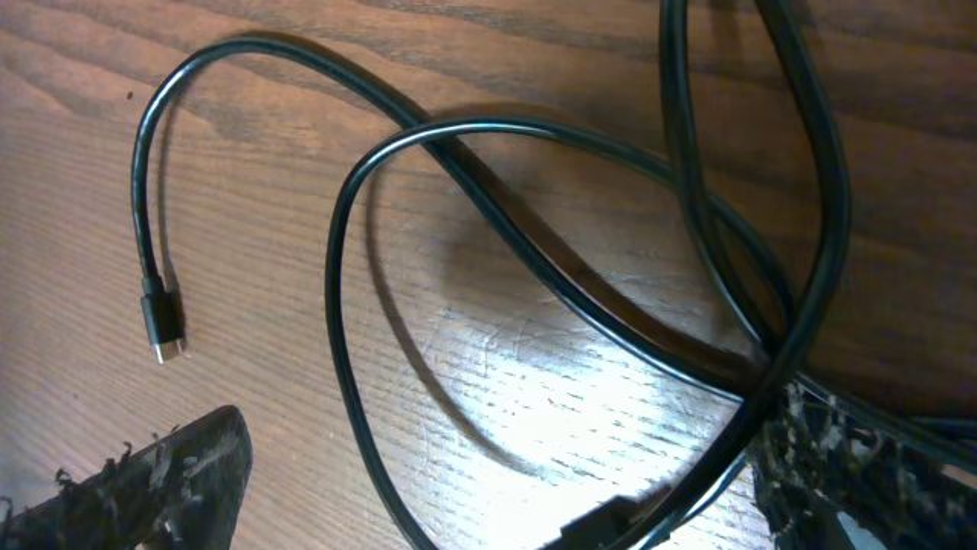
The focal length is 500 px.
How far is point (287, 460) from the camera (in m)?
0.172
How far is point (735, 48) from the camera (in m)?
0.098
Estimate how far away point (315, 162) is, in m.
0.148
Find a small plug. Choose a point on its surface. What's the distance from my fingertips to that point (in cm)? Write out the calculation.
Where the fingertips would meet: at (482, 454), depth ≈ 9.5 cm
Small plug: at (164, 327), depth ≈ 18.0 cm
Ahead = object depth - fingertip depth = 18.0 - 9.5 = 8.5 cm
Right of the fingertips ≈ -11.7 cm
Down from the fingertips ≈ -1.5 cm
Distance = √(ahead² + right² + down²) = √(8.5² + (-11.7)² + (-1.5)²) = 14.5 cm
